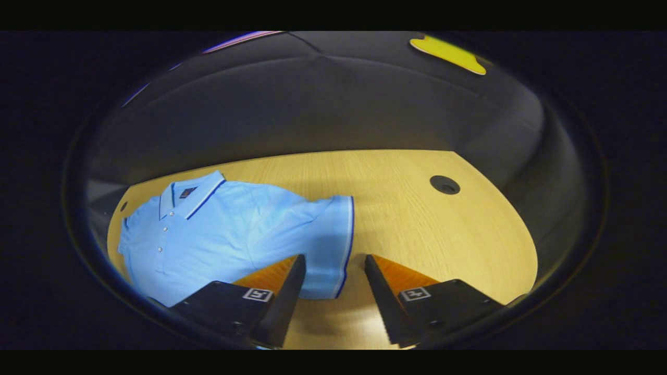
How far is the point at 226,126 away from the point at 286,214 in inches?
8.65

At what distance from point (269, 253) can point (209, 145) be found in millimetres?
280

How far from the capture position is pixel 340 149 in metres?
0.338

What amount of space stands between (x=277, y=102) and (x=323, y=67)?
9.8cm

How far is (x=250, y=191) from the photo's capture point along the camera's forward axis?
0.767 ft

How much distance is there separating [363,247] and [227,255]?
163 mm

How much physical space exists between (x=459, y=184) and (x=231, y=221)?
402mm

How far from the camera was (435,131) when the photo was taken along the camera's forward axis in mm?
306

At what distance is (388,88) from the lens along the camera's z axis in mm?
220

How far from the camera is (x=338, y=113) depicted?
260 mm

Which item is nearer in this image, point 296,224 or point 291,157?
point 296,224

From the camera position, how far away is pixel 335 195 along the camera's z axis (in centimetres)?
24.3

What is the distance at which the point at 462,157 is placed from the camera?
1.240 ft

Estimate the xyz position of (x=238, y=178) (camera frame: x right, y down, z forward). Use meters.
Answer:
(-0.179, -0.028, 0.274)

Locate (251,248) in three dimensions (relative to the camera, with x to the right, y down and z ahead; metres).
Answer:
(-0.097, 0.076, 0.169)

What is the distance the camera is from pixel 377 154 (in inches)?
12.99

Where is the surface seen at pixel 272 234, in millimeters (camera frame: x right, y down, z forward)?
(-75, 58, 186)

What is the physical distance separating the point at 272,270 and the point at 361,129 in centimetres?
29.4

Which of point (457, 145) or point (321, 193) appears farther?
point (457, 145)

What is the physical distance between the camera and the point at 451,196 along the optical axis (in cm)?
24.0

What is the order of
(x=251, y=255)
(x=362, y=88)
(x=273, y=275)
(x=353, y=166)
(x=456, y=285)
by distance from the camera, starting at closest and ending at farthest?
(x=456, y=285)
(x=273, y=275)
(x=251, y=255)
(x=362, y=88)
(x=353, y=166)

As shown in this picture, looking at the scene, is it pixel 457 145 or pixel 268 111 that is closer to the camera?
pixel 268 111

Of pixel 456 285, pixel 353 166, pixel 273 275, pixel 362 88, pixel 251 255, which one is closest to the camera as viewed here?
pixel 456 285
